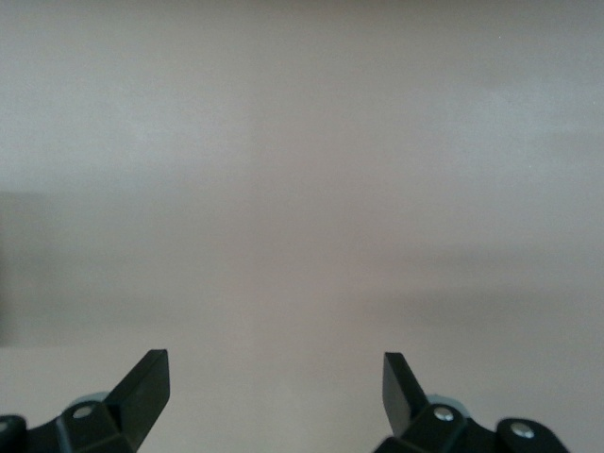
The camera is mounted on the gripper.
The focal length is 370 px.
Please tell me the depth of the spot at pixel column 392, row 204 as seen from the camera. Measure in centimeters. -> 55.3 centimeters
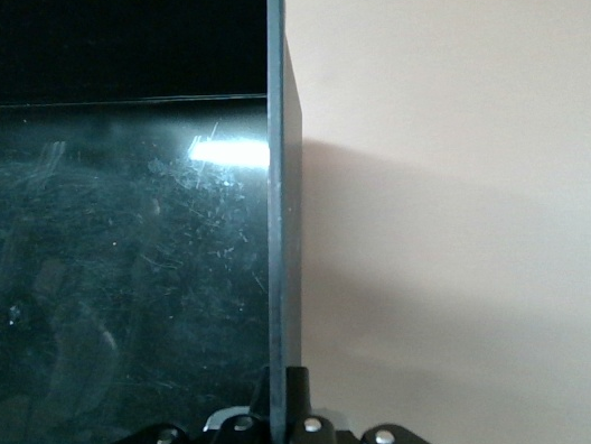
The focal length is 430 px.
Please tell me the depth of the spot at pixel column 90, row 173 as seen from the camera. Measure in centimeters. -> 22.9 centimeters
